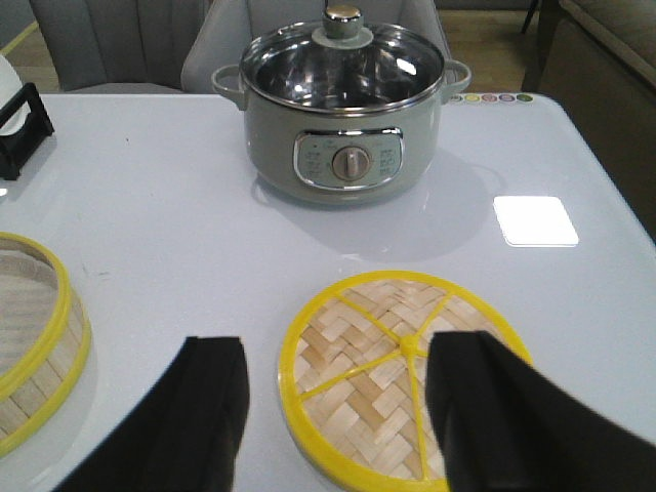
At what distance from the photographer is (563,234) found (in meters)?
0.588

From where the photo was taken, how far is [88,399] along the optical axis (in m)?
0.435

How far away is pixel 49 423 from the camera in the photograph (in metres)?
0.418

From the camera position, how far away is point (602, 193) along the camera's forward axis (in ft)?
2.104

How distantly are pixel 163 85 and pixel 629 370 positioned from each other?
1.326 meters

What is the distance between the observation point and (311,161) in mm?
547

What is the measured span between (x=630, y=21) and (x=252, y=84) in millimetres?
1156

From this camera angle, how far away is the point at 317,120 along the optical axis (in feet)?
1.706

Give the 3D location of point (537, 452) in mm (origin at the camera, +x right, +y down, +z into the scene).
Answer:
(33, 34, 79)

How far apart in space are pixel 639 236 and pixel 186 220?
52.7cm

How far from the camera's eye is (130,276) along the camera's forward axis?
0.538 meters

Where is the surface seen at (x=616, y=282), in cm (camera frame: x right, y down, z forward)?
(30.6, 5.0, 53.5)

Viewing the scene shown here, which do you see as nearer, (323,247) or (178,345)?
(178,345)

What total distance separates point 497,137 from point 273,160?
34.9cm

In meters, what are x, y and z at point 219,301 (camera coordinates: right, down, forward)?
(-0.107, 0.069, 0.513)

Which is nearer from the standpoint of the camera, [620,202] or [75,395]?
[75,395]

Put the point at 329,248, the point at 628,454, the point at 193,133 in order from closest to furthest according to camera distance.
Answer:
1. the point at 628,454
2. the point at 329,248
3. the point at 193,133

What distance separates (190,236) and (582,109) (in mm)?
1245

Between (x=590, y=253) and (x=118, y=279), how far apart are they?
51.4 cm

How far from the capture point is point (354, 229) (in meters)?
0.593

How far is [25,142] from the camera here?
68.4cm

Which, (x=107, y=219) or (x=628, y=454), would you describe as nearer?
(x=628, y=454)

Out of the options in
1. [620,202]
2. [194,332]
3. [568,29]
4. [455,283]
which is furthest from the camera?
[568,29]
